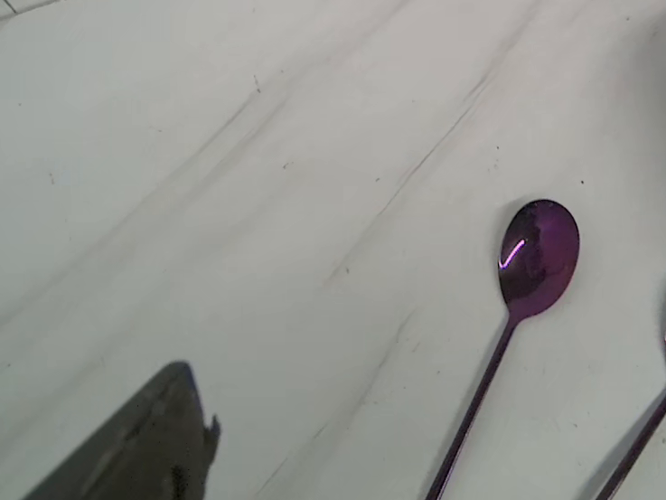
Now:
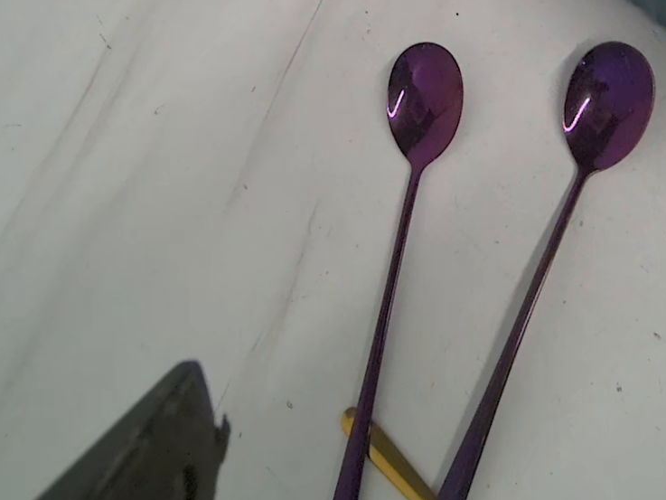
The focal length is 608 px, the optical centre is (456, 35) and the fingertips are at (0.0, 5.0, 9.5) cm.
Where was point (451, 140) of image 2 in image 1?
[553, 303]
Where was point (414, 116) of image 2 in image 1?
[528, 268]
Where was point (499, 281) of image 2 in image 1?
[570, 468]
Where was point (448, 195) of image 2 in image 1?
[538, 357]
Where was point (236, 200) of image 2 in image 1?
[335, 280]
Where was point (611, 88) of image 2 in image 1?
out of view
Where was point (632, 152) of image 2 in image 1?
out of view
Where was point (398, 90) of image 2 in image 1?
[518, 237]
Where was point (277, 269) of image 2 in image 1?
[357, 365]
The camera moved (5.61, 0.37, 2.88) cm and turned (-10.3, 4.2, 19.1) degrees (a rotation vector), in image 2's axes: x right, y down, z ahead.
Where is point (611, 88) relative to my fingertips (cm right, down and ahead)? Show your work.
Match in image 1: out of view, so can't triangulate
Depth by eye: about 26.1 cm
Right of the camera: about 6.6 cm
Down from the camera: about 2.1 cm
From the fingertips = (right, down, depth) - fingertips = (6.6, 2.1, 26.1) - (0.0, 5.0, 9.5) = (6.6, -2.9, 16.6) cm
If I closed now, would that point be between the fingertips? no
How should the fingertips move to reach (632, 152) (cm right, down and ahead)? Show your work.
Match in image 1: out of view, so can't triangulate
Depth by eye: about 27.1 cm
Right of the camera: about 7.8 cm
Down from the camera: about 4.9 cm
From the fingertips = (right, down, depth) - fingertips = (7.8, 4.9, 27.1) - (0.0, 5.0, 9.5) = (7.8, -0.1, 17.6) cm
If I closed now, would that point be between the fingertips? no
